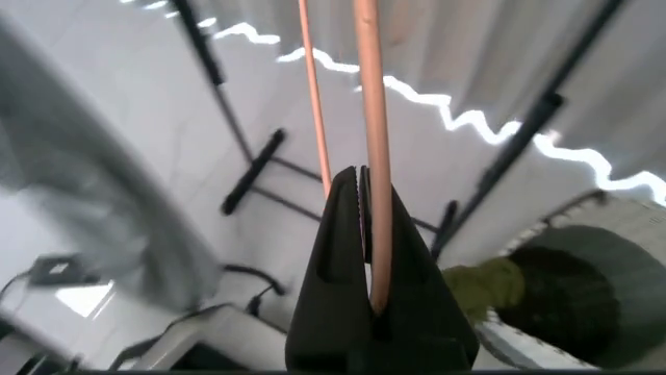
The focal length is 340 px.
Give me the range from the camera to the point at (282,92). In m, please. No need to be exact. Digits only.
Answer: 1.5
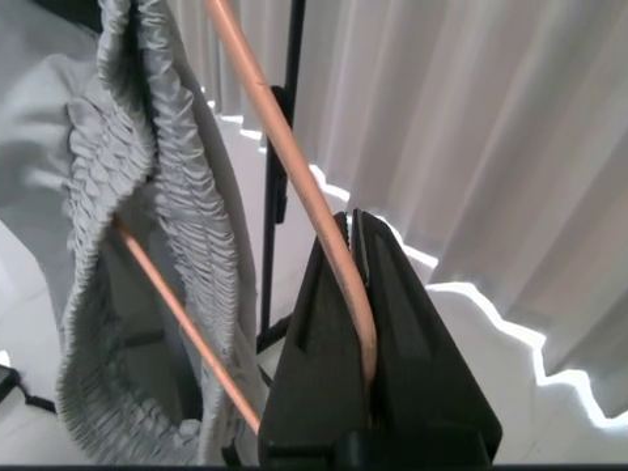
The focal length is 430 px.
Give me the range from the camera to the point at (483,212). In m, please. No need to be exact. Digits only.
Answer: 1.2
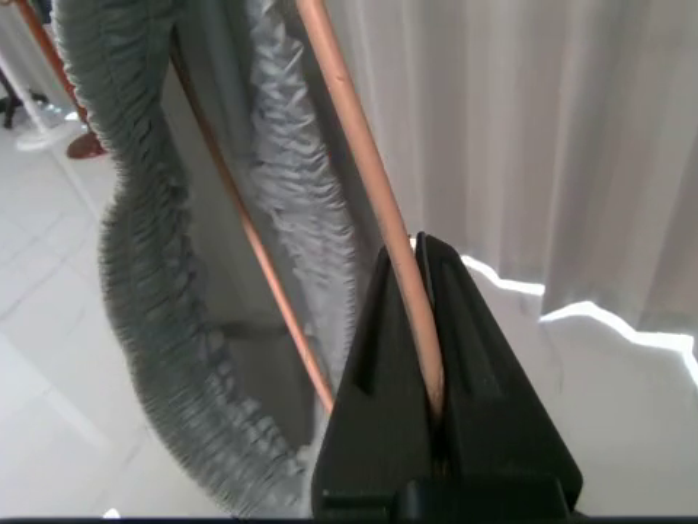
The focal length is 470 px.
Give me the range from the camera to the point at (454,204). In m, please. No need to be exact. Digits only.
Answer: 1.4
